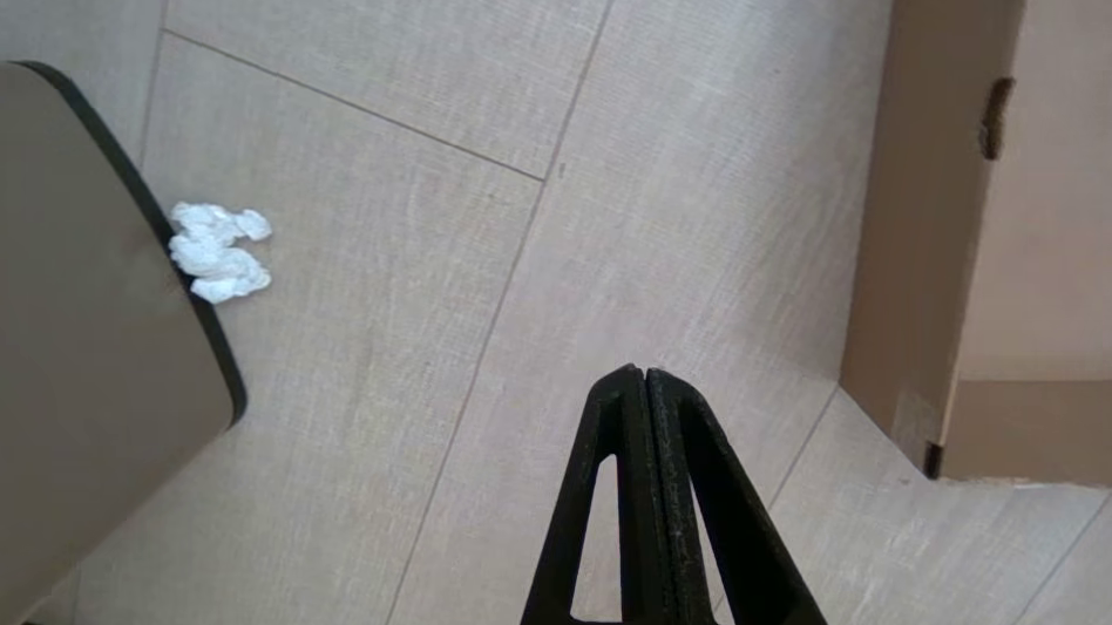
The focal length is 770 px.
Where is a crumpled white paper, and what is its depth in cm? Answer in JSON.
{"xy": [221, 250], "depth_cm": 40.6}
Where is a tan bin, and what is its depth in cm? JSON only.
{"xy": [2, 347], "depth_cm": 29.3}
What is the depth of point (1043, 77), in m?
0.381
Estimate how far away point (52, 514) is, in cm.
29.4
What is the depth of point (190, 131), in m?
0.397
